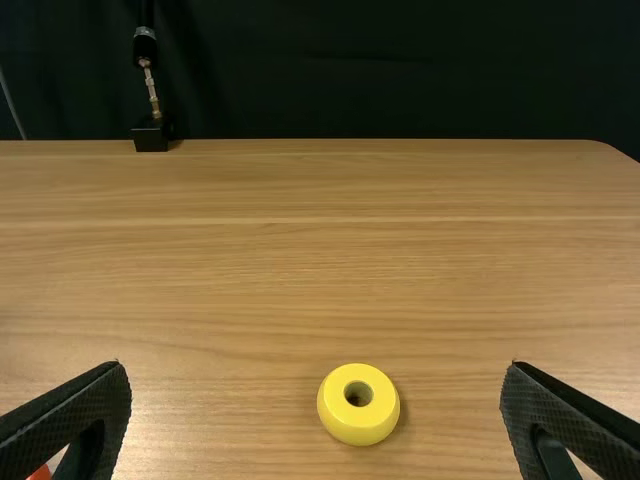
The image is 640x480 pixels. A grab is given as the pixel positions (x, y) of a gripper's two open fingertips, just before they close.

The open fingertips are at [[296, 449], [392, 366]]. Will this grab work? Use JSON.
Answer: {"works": true}

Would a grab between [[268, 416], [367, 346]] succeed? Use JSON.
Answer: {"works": false, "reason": "slips"}

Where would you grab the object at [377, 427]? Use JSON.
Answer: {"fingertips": [[302, 402], [415, 423]]}

